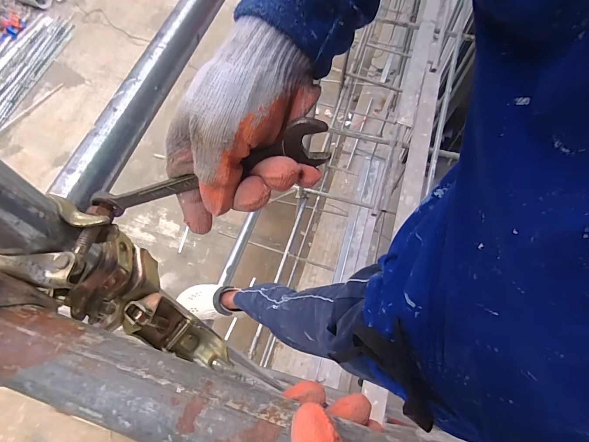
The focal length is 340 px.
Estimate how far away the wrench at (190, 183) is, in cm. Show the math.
Edge pixels: (92, 196), (303, 143)
True size across the view ≈ 14.5 cm
Apparent size = √((303 - 92)² + (196 - 143)²) = 218 px
Depth = focal length · true size / apparent size = 340 · 14.5 / 218 = 22.6 cm
